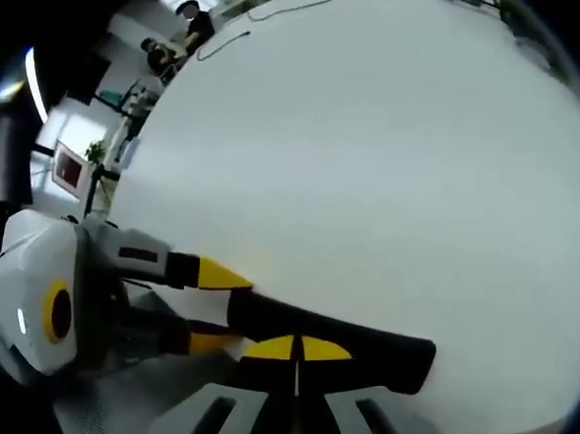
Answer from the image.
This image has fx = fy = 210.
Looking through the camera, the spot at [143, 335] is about 10 cm away.
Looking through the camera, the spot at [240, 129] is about 23 cm away.
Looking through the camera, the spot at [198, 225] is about 21 cm away.
